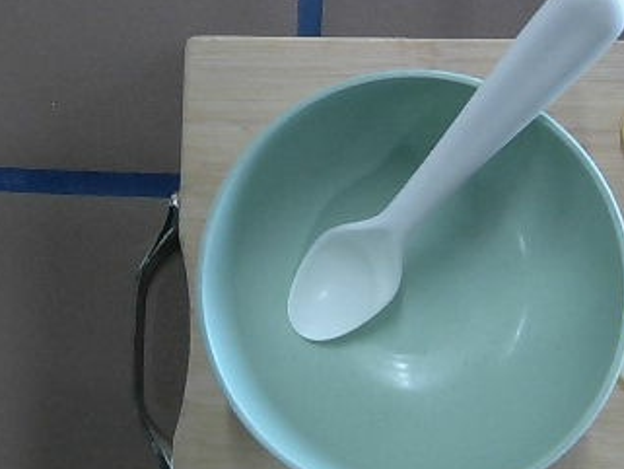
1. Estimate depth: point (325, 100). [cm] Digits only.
28.8
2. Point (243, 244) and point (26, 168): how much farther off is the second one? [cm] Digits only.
6.9
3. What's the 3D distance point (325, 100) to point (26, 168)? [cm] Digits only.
15.2
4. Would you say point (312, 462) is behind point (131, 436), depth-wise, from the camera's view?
No.
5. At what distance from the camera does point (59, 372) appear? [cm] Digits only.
37.7
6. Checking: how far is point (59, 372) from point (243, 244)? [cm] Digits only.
11.9
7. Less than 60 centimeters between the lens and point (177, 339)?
Yes.
